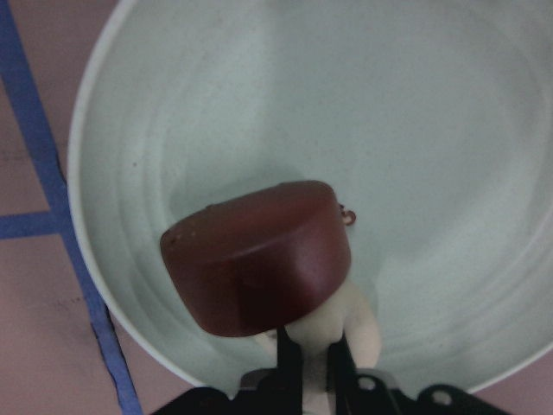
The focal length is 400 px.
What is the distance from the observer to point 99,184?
0.411 ft

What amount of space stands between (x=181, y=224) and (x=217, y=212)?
0.01 metres

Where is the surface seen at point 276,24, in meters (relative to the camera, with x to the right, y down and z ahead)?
(-0.001, -0.056, 0.122)

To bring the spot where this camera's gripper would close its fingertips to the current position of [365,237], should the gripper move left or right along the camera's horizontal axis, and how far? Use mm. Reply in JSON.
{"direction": "right", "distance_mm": 23}

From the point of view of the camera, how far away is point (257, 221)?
0.12 m

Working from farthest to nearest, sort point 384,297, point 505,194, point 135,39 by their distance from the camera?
point 384,297, point 505,194, point 135,39

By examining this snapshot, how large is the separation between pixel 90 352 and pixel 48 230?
0.216 ft

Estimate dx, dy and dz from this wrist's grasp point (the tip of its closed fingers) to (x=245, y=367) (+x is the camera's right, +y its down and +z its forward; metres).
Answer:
(-0.027, 0.011, 0.014)

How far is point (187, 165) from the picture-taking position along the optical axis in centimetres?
14.1

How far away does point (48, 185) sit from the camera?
146 mm

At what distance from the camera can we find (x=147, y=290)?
0.493ft

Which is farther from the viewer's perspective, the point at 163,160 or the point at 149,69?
the point at 163,160

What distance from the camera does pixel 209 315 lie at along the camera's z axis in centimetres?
12.8

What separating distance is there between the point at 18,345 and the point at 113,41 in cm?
15.1

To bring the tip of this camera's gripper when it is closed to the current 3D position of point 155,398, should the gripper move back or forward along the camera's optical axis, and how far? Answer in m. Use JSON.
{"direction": "forward", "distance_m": 0.042}

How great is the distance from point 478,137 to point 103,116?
0.13 m

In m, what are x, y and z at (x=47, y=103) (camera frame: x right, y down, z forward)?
(-0.077, -0.034, 0.132)

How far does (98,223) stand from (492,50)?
141mm

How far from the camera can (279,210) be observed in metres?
0.12

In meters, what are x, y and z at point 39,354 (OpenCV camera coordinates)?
(-0.111, 0.068, 0.183)

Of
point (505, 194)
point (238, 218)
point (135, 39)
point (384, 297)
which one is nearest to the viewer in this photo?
point (135, 39)

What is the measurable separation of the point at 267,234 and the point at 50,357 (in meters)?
0.14

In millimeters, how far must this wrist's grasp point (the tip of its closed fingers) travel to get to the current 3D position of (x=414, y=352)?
58

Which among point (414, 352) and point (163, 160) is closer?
point (163, 160)

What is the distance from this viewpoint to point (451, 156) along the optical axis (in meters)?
0.15

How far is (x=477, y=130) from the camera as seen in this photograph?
0.14 meters
